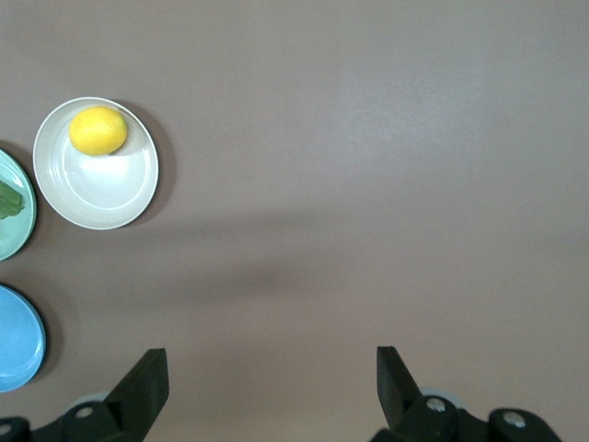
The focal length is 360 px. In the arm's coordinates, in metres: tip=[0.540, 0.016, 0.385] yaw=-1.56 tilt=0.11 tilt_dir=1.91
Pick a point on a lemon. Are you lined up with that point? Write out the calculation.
Lemon: pixel (98, 128)
Where the gripper would land: (312, 224)
Error right in the image ≈ -0.285 m
Error up in the image ≈ 0.141 m
Image right, in the arm's axes = (cos(yaw), sin(yaw)) = (cos(-1.56), sin(-1.56)) = (0.011, -1.000)
Image up, in the arm's axes = (-sin(yaw), cos(yaw)) = (1.000, 0.011)
Move = error right × image right + error up × image up = -0.285 × (0.011, -1.000) + 0.141 × (1.000, 0.011) = (0.138, 0.287) m
New position = tip + move = (0.540, 0.016) + (0.138, 0.287) = (0.678, 0.303) m
Length of the move = √(0.138² + 0.287²) = 0.318 m
Lined up (within 0.02 m)? 0.318 ≥ 0.02, so no
